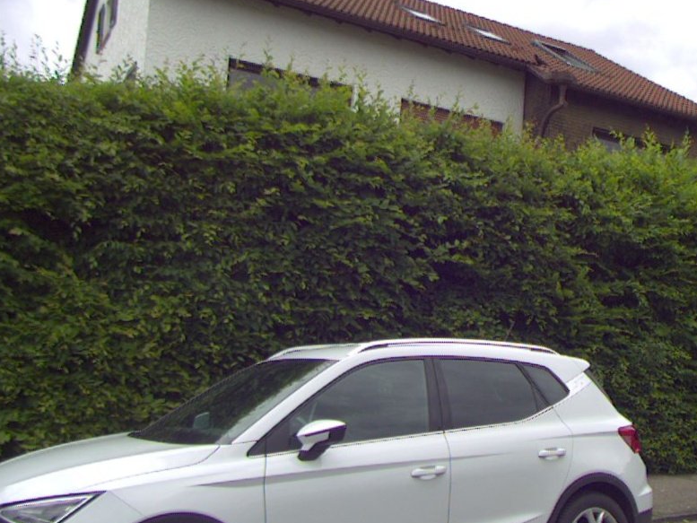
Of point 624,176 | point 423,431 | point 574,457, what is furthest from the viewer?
point 624,176

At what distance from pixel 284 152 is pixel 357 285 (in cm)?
163

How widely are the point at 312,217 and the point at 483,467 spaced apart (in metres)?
4.26

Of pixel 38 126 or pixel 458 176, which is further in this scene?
pixel 458 176

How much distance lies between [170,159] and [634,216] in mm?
5846

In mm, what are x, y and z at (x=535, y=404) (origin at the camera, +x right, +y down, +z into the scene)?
(1103, 805, 5098)

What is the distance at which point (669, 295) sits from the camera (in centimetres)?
1068

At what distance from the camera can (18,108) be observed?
796 cm

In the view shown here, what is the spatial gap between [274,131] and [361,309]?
6.20 ft

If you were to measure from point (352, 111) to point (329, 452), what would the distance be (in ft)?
19.4

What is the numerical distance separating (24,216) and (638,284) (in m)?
6.69

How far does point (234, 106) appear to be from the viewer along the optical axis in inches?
353

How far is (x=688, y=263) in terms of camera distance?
1093 cm

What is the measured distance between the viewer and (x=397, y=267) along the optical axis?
29.1 feet

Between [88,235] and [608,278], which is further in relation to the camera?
[608,278]

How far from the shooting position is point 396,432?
178 inches

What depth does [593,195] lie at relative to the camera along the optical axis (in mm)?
10608

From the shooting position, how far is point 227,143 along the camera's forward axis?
28.5 feet

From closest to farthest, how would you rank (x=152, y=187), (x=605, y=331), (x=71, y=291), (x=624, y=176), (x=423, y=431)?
(x=423, y=431), (x=71, y=291), (x=152, y=187), (x=605, y=331), (x=624, y=176)

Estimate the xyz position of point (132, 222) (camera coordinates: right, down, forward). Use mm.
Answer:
(-1916, -327, 8067)

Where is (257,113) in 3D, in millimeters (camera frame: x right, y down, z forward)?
(-867, -1386, 8824)

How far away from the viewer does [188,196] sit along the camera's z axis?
27.4 feet

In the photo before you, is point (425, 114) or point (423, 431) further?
point (425, 114)
